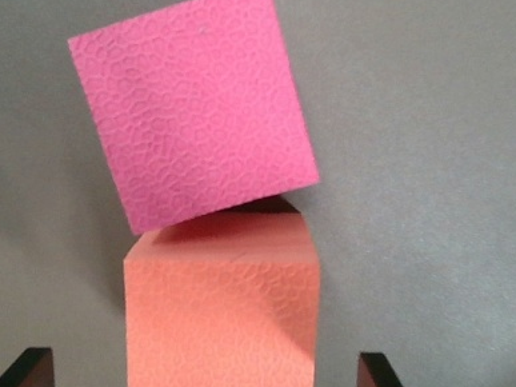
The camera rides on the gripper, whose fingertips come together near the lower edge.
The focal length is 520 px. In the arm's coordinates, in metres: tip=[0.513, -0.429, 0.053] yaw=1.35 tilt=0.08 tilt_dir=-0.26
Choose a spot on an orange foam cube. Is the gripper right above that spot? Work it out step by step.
Orange foam cube: at (222, 339)
Spot straight below the gripper: (206, 378)
Gap right in the picture ≈ 0.006 m
Gap up in the picture ≈ 0.016 m
Picture right, in the arm's axes = (cos(yaw), sin(yaw)) = (cos(1.35), sin(1.35)) = (0.219, 0.976)
Picture up, in the arm's axes = (-sin(yaw), cos(yaw)) = (-0.976, 0.219)
Move = gap right × picture right + gap up × picture up = 0.006 × (0.219, 0.976) + 0.016 × (-0.976, 0.219) = (-0.014, 0.009) m
New position = tip + move = (0.513, -0.429) + (-0.014, 0.009) = (0.499, -0.420) m
Distance to move = √((-0.014)² + 0.009²) = 0.017 m
Lined up (within 0.02 m)? 0.017 < 0.02, so yes
